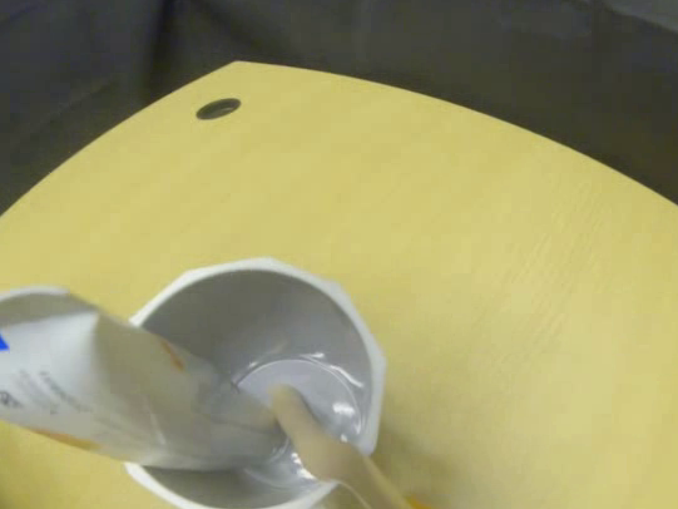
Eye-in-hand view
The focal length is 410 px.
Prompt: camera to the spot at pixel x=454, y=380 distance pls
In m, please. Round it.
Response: 0.21 metres.

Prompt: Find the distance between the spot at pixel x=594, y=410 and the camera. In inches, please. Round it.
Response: 7 inches.

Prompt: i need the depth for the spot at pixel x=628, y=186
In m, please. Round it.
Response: 0.31 metres.

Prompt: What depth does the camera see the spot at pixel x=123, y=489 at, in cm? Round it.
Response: 19 centimetres.

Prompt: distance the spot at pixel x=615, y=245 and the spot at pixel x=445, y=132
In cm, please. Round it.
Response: 20 centimetres.

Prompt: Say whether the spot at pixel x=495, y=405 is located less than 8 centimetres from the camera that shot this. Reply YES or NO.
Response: NO.

